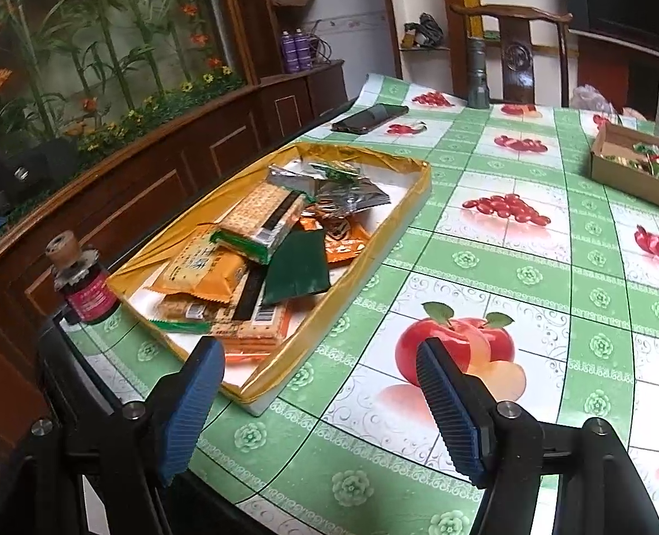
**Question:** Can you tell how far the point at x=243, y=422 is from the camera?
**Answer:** The depth is 7.7 in.

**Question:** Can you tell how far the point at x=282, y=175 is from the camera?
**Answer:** The depth is 14.7 in.

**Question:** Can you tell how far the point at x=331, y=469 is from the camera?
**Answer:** The depth is 6.5 in.

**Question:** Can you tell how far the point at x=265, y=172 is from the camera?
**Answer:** The depth is 15.5 in.

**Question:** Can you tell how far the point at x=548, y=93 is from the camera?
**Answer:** The depth is 49.3 in.

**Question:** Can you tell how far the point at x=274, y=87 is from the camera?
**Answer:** The depth is 55.1 in.

